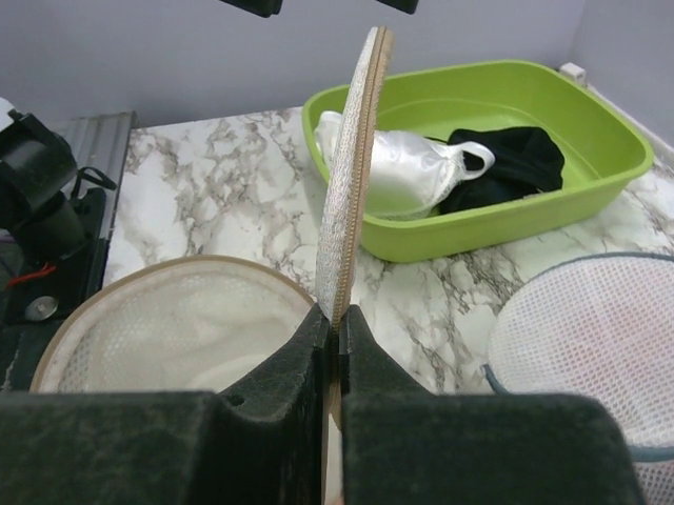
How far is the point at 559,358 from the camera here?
292 mm

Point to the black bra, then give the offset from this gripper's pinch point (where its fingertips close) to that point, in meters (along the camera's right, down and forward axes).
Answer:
(513, 158), offset (0.188, -0.120, 0.327)

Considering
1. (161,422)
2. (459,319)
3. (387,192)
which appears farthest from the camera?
(387,192)

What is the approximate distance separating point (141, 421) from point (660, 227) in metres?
0.61

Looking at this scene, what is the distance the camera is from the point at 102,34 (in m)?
0.64

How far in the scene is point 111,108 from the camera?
712 millimetres

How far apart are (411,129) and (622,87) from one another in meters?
0.35

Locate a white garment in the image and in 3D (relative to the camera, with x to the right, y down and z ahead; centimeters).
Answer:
(392, 174), at (5.7, -8.1, 46.8)

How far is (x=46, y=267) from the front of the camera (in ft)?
1.61

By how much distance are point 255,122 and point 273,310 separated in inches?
18.28

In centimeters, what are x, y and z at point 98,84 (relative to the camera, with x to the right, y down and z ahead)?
(-35.0, -24.7, 68.3)

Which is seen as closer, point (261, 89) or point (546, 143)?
point (546, 143)

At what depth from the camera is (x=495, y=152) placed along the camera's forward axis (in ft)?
1.60

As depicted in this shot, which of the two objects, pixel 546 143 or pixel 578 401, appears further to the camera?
pixel 546 143

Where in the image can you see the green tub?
(592, 179)

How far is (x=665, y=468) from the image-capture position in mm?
225

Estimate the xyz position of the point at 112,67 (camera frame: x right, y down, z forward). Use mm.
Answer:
(-324, -267, 671)

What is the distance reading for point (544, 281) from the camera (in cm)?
33.7

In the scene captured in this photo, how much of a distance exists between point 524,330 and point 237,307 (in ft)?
0.65

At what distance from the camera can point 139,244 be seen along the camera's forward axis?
52.3 centimetres
